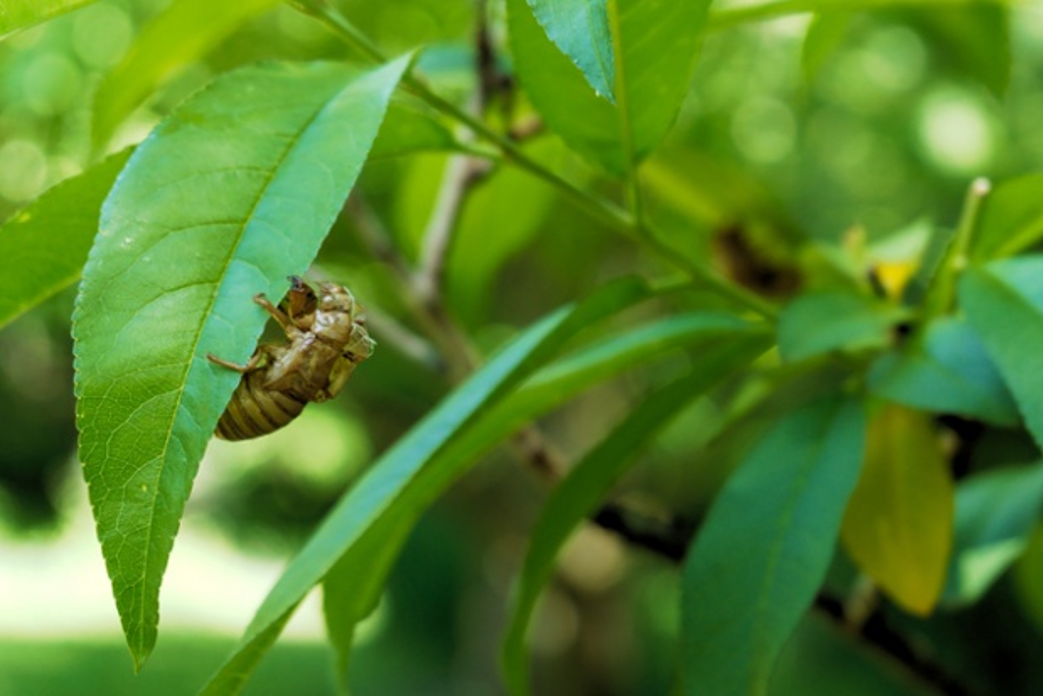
How far are the leaf underside at (199, 287) and the tan-colored shell at (297, 359) from each other? Report lengths in cm. Number only.
Answer:
3.8
Tell me the distance between the camera and the tan-colored shell at (297, 359). Report lengths in cm. Number only.
Answer:
29.1
How far is the point at (659, 14) from the point at (98, 425)? Report lengths in cm. Number only.
Answer:
10.6
How far do you reckon the point at (144, 499) is from the point at (974, 223)? Report lengths in cm. Number only.
Answer:
17.4
What depth would a depth sensor at the camera report for the leaf underside at (199, 287)? Report lengths in cm. Number only.
Answer:
25.5
